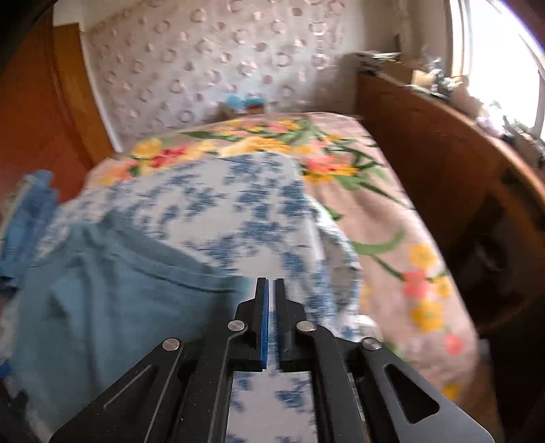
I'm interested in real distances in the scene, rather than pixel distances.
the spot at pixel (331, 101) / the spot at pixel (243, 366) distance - 2.2 metres
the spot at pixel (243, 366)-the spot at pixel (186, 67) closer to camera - the spot at pixel (243, 366)
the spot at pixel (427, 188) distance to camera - 1.1 metres
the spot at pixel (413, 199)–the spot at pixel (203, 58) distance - 2.0 metres
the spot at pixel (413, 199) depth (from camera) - 1.2 metres
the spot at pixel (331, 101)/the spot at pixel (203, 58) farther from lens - the spot at pixel (331, 101)
